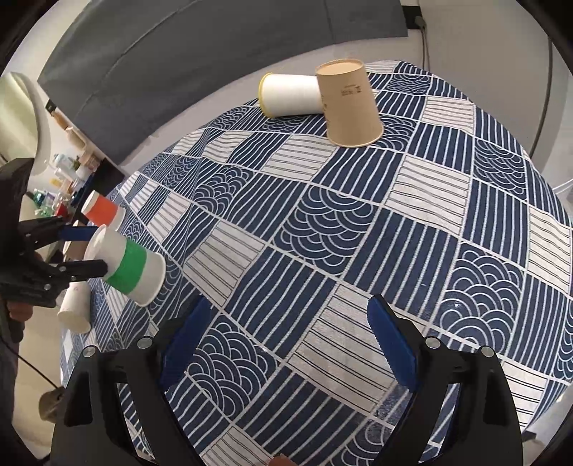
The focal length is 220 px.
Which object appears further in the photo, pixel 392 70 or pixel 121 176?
pixel 121 176

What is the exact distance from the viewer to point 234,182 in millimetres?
259

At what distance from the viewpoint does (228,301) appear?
7.35 inches

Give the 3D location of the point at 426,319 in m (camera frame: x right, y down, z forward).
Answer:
(0.096, 0.055, 0.121)

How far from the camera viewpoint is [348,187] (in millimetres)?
196

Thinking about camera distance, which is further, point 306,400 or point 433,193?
point 433,193

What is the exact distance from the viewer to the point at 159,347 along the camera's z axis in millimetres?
66

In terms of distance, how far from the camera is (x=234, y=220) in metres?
0.23

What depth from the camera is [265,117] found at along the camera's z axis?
32.5 centimetres

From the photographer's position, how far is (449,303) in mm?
118

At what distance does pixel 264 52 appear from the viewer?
1.471 ft

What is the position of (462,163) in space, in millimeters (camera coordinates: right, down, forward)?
(179, -75, 159)

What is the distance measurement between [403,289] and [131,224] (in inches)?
16.78

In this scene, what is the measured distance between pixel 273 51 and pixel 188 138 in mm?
351

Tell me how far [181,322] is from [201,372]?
0.12 metres

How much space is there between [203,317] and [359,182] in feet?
0.56

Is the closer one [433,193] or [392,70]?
[433,193]
